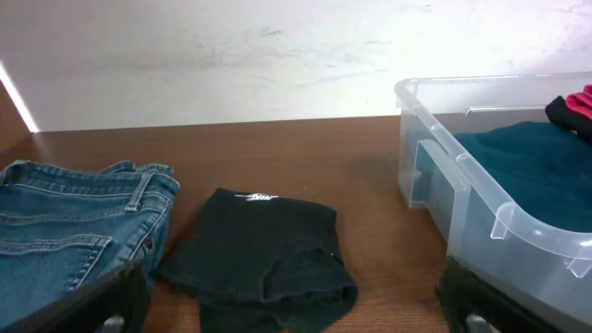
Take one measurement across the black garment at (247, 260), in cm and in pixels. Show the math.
Actual span ~ 16.5 cm
Edges: (166, 260), (341, 260)
Apparent span = 341 - 166 = 175 px
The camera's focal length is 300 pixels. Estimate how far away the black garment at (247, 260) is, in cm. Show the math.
Distance = focal length * actual span / apparent span = 300 * 16.5 / 175 = 28.3 cm
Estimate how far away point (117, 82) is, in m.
0.565
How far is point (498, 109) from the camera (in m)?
0.389
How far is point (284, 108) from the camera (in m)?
0.611
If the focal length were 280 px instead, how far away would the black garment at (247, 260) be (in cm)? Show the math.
Distance = focal length * actual span / apparent span = 280 * 16.5 / 175 = 26.4 cm
